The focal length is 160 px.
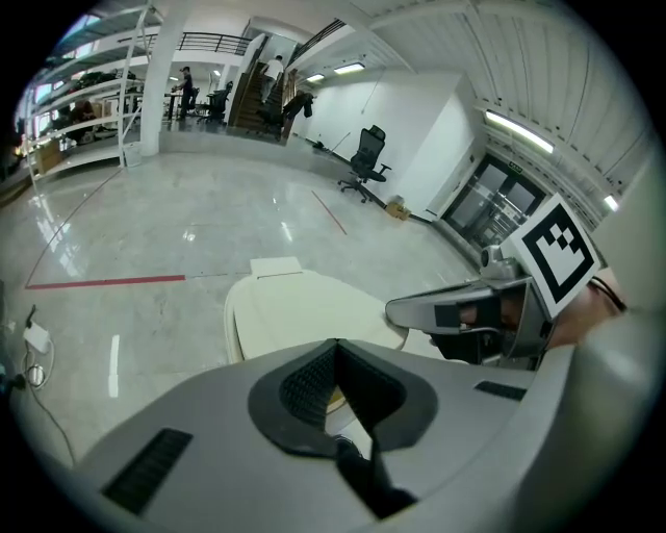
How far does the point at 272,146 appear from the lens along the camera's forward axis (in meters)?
1.951

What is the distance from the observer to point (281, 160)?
217.2 cm

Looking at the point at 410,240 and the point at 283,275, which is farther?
the point at 410,240

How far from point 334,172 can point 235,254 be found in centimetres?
263.7

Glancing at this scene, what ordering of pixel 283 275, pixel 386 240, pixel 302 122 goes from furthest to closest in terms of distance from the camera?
1. pixel 302 122
2. pixel 386 240
3. pixel 283 275

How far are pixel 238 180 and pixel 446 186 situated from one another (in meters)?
3.991

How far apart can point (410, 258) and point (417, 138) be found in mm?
1967

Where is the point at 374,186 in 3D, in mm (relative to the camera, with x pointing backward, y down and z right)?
(-2671, -1453, 760)

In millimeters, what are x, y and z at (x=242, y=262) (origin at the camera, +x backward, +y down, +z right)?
(-720, -12, -450)

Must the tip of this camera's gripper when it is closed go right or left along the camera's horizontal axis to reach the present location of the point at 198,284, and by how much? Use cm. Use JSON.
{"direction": "left", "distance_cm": 58.1}

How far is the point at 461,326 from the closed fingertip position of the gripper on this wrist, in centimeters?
9.9

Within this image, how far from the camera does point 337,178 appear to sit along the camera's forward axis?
2.792 meters

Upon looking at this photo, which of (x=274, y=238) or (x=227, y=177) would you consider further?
(x=227, y=177)

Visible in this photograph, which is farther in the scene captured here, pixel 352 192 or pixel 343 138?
pixel 343 138

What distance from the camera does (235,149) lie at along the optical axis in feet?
5.714

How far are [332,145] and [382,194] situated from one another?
7.675 ft

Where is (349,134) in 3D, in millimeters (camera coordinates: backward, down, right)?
(-3031, -3059, 377)

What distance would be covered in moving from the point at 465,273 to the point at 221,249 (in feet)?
11.174

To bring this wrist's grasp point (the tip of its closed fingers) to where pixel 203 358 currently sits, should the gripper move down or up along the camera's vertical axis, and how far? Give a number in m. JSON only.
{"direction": "down", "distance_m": 0.260}

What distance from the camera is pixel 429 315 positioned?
123mm

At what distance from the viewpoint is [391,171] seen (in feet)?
7.649

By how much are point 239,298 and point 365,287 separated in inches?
32.82

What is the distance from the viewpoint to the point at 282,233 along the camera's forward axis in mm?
1007

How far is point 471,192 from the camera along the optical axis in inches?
119.35

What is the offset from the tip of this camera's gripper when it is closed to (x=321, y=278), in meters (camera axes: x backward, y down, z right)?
(-0.181, -0.029, -0.030)

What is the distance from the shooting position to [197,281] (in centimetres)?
54.7

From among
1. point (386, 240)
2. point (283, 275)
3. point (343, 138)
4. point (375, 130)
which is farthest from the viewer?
point (343, 138)
